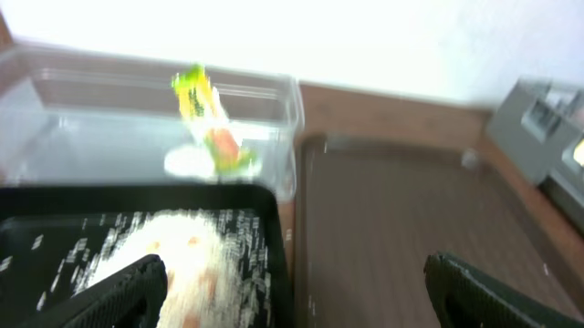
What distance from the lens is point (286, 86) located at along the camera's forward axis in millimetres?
369

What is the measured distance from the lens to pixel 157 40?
560 millimetres

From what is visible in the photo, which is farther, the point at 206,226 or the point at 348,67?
the point at 348,67

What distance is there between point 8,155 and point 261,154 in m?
0.273

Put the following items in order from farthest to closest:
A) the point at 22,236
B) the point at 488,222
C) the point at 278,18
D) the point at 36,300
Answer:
the point at 278,18
the point at 488,222
the point at 22,236
the point at 36,300

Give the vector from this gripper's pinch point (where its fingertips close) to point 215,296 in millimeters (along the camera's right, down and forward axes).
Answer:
(-65, 77, 153)

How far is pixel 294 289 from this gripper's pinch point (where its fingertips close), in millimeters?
186

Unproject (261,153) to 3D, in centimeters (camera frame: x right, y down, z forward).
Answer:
(-3.8, -1.3, 33.8)

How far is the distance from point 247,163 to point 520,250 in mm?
330

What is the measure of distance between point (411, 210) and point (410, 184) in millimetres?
49

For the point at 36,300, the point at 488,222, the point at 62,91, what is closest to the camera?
the point at 36,300

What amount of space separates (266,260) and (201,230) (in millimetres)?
72

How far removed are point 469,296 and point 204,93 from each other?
34.2cm

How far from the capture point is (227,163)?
332 mm

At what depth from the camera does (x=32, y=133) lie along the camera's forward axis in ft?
0.996

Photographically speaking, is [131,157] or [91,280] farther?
[131,157]

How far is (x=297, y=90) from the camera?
344 mm

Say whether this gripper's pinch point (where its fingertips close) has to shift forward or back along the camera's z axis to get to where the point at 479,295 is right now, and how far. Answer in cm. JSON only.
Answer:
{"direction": "back", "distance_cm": 2.5}

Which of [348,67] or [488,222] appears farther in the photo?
[348,67]

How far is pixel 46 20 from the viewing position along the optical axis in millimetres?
545

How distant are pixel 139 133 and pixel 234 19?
324mm

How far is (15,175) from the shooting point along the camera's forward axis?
1.036 feet

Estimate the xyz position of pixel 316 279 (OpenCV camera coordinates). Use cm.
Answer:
(2.0, 10.7, 27.7)

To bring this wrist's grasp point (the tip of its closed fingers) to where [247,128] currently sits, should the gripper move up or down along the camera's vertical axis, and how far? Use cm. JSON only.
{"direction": "up", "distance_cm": 7.2}

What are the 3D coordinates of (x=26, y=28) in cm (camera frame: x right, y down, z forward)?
(-50.8, -25.8, 55.6)

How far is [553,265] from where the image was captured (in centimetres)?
32.6

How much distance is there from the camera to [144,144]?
325mm
